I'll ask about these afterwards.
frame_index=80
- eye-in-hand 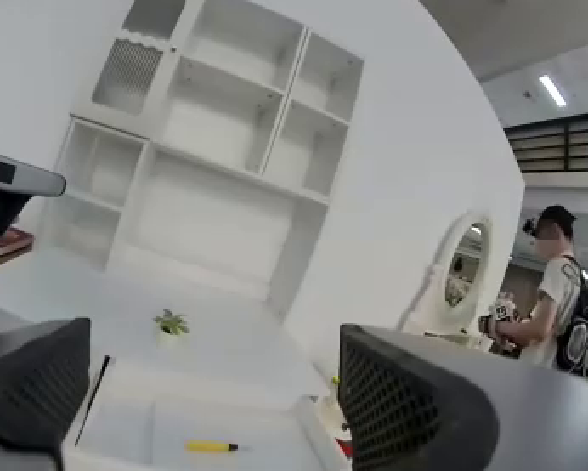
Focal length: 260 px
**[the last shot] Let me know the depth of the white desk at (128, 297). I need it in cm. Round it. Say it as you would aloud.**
Sixty-eight centimetres

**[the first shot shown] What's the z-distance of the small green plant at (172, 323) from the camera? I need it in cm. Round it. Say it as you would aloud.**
Fifty-five centimetres

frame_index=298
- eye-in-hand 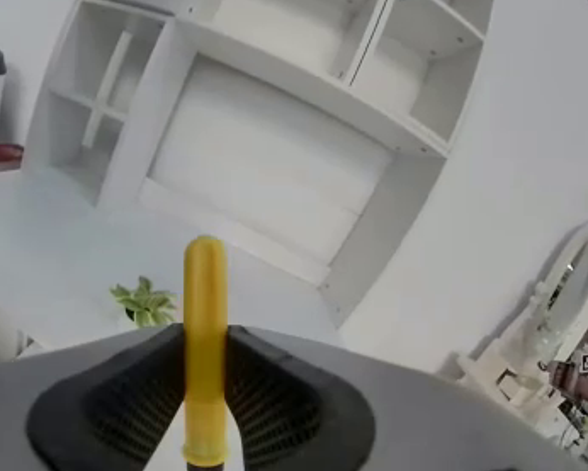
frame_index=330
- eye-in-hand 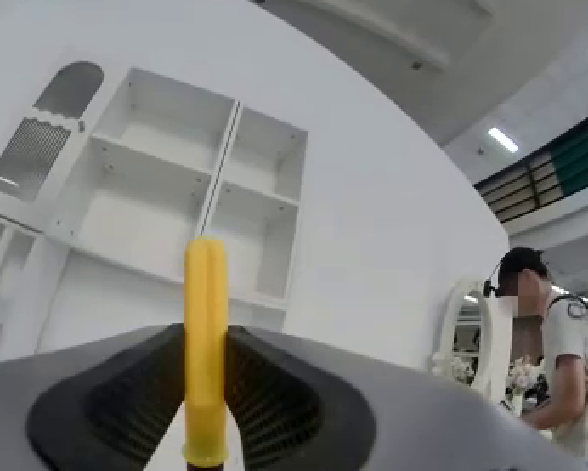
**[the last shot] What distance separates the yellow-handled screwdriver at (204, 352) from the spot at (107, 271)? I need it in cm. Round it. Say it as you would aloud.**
Eighty-five centimetres

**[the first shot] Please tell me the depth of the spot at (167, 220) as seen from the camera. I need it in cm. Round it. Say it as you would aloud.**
Ninety-nine centimetres

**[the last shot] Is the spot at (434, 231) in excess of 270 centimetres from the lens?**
No

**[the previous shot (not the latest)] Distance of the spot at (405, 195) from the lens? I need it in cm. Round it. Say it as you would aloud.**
Sixty-nine centimetres

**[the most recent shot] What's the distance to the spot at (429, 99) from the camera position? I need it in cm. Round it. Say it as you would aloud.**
Four hundred fifty-two centimetres

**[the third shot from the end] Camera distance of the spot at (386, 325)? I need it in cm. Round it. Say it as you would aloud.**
One hundred fifty-three centimetres

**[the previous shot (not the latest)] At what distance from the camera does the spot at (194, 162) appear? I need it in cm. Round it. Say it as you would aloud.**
Seventy-four centimetres

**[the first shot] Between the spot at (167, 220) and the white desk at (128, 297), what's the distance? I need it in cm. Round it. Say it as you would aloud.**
Forty-one centimetres

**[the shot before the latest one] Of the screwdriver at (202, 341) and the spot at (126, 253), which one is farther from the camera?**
The spot at (126, 253)

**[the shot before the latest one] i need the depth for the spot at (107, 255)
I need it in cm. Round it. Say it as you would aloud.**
Forty-one centimetres

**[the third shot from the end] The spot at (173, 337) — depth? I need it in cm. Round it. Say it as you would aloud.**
Fifty-five centimetres

